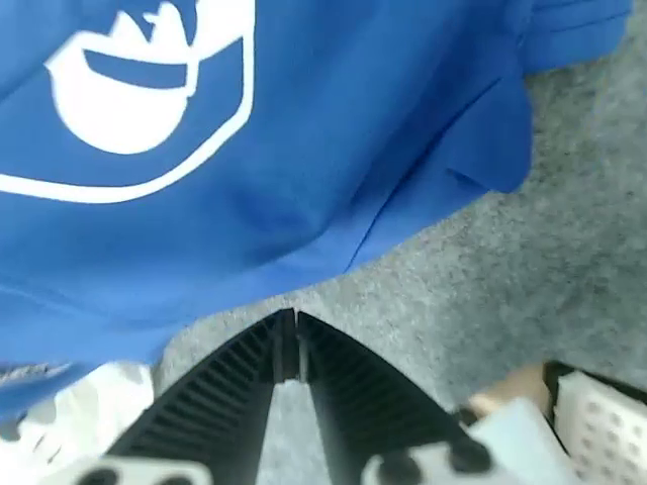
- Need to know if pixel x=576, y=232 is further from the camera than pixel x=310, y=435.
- Nope
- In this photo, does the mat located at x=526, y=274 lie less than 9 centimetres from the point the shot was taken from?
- Nope
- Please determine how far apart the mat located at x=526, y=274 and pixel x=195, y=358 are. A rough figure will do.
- 15 centimetres
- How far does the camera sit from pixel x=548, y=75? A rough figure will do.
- 17 centimetres
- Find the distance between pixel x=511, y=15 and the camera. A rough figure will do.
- 15 centimetres
